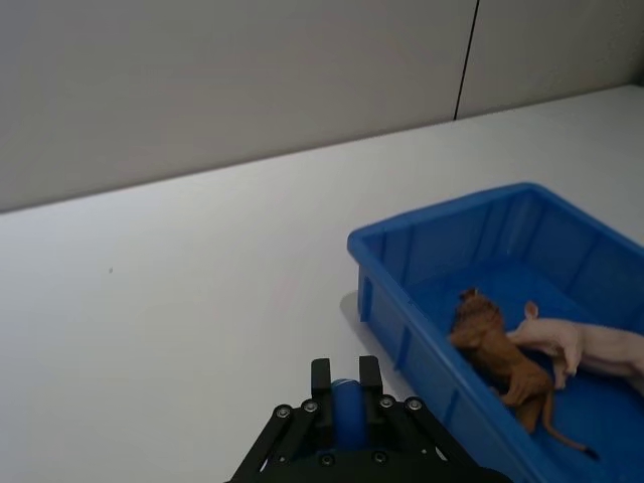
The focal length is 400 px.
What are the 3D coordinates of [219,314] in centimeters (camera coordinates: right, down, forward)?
(-8.0, 6.0, 30.3)

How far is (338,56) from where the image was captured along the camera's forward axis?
0.480 metres

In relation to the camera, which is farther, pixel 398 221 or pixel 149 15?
pixel 149 15

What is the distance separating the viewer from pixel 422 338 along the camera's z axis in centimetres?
20.1

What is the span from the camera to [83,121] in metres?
0.394

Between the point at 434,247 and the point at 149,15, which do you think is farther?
the point at 149,15

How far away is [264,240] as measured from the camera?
1.217ft

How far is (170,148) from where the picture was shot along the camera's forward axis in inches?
17.71

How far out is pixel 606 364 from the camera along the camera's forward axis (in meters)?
0.245

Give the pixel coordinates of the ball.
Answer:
(344, 418)

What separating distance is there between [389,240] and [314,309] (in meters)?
0.083

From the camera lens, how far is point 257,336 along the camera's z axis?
0.289 m

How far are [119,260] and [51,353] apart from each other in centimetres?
9.4

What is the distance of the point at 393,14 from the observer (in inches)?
18.91

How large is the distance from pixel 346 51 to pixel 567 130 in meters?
0.360

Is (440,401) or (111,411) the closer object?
(440,401)

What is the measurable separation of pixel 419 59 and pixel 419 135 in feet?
0.326

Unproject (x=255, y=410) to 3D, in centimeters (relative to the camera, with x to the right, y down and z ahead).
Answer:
(-4.3, 10.9, 24.7)
